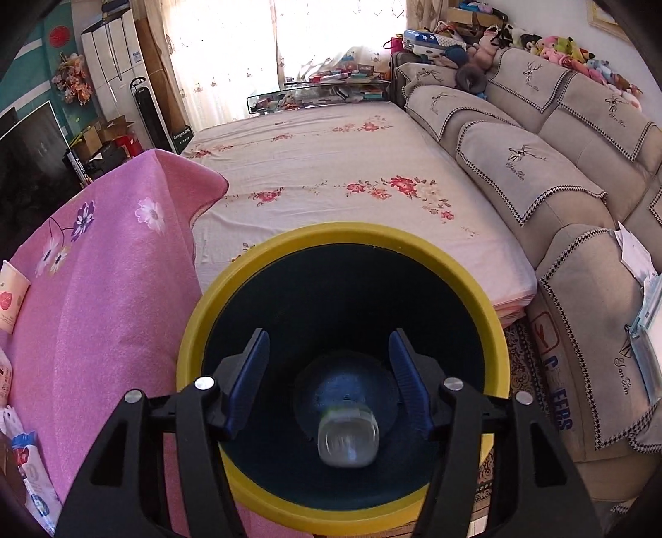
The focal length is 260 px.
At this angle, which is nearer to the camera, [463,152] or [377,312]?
[377,312]

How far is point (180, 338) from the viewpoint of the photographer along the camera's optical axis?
0.579ft

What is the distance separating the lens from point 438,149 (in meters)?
1.226

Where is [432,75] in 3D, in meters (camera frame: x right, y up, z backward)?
(0.726, 1.369, -1.276)

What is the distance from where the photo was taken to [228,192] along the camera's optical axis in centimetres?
109.5

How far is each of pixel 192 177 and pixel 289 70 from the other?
244.4 centimetres

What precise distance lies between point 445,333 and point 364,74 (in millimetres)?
2405

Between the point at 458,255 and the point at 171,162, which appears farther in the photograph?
the point at 458,255

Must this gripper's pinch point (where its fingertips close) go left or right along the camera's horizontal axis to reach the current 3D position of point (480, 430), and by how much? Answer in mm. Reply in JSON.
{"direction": "right", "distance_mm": 39}

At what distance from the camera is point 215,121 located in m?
2.095

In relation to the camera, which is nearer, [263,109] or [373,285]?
[373,285]

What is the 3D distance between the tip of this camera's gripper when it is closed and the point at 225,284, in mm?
105

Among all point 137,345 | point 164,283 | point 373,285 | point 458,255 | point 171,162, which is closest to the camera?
point 137,345

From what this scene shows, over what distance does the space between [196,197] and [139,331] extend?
26.5cm

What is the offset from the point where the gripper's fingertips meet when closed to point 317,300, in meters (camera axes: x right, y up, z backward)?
(-0.011, 0.009, -0.111)

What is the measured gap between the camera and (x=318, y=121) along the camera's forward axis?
1580mm

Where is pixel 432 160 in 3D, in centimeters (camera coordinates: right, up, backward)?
(54.2, 57.4, -115.0)

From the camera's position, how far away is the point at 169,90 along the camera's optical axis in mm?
1598

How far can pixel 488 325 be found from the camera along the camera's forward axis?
148 millimetres

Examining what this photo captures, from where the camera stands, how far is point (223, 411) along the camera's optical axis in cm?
6.1

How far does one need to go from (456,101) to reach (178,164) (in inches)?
56.04

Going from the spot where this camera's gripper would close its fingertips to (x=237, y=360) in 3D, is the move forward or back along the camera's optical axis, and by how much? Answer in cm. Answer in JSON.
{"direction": "back", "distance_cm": 4.4}

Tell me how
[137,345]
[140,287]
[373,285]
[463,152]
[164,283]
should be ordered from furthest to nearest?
[463,152] → [373,285] → [164,283] → [140,287] → [137,345]

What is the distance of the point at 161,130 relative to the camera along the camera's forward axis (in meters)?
1.603

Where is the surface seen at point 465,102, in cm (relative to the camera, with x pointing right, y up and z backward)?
(76.7, 94.6, -103.0)

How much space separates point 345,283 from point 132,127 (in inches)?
94.64

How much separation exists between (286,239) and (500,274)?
2.549 feet
